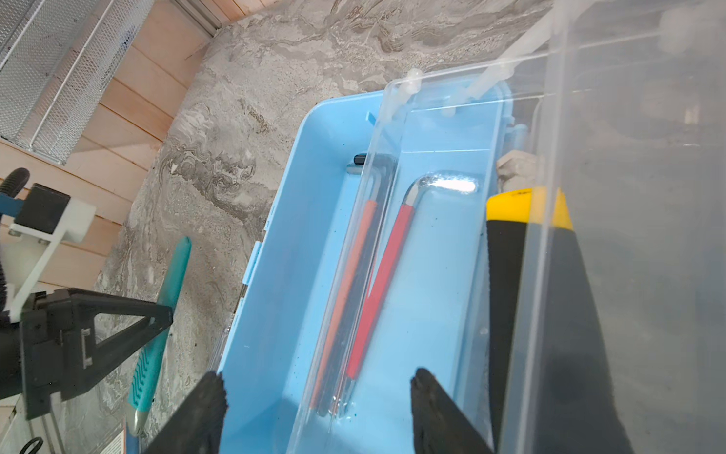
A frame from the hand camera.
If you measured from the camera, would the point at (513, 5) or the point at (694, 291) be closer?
The point at (694, 291).
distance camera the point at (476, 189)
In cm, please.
25.0 cm.
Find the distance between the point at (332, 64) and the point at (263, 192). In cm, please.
17.0 cm.
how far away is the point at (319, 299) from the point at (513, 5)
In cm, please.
28.8 cm.
